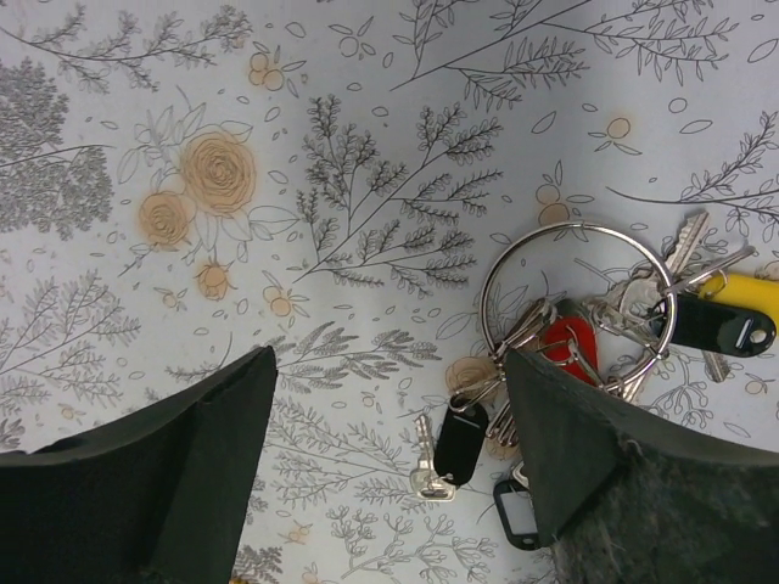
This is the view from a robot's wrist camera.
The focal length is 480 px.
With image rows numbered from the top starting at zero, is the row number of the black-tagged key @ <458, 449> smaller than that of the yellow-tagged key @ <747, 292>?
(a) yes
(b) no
b
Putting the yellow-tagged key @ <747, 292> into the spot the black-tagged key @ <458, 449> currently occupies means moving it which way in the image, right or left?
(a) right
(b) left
b
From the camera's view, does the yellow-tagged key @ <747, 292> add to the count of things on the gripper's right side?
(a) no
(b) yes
b
